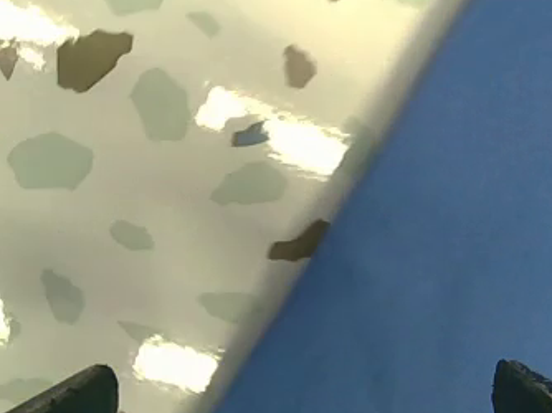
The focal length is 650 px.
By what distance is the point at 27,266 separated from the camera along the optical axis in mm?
172

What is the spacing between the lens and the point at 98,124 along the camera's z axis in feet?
0.56

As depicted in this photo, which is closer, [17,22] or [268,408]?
[17,22]

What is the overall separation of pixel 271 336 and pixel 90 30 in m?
0.09

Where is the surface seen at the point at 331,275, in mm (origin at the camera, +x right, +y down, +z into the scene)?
(16, 20, 188)

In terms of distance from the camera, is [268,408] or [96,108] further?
[268,408]

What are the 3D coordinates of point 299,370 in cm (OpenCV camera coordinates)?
(0.7, 5.0, 19.1)

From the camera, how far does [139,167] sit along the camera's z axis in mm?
174

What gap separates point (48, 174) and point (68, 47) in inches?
1.24

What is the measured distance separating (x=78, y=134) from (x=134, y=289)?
0.04 metres

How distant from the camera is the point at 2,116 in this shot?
16.5 centimetres

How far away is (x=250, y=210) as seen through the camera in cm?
18.2

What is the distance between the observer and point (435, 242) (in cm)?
19.3

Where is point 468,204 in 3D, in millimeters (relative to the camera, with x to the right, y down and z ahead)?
(59, -1, 193)

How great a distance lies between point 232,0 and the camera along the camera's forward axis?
171 millimetres

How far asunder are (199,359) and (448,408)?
0.09 metres

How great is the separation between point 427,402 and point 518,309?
4.3 cm

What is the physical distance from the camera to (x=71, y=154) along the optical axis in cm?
17.0

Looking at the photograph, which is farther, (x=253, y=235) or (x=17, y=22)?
(x=253, y=235)

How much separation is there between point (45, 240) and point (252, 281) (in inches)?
2.19

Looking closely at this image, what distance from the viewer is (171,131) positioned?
174 mm
